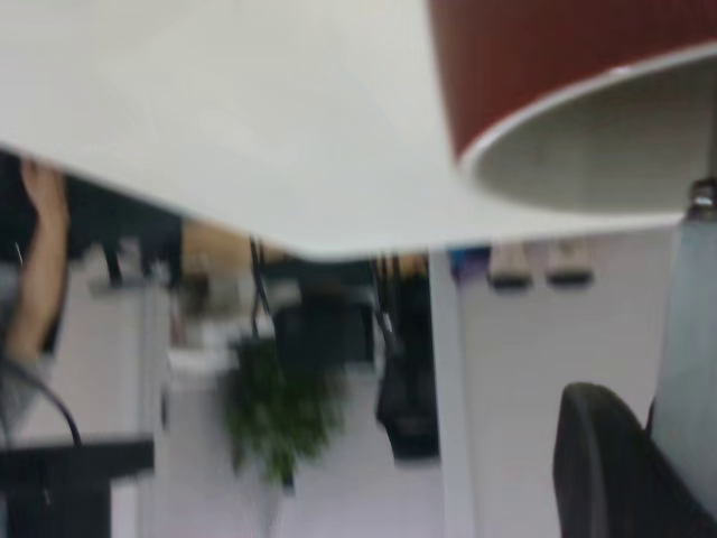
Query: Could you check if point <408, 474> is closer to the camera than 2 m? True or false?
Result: false
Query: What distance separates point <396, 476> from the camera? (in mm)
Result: roughly 3794 mm
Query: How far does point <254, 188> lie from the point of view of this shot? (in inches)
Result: roughly 19.4 in
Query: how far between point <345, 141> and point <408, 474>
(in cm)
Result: roughly 356.3 cm
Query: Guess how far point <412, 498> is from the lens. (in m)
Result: roughly 3.736 m
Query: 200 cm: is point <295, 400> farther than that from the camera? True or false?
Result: true
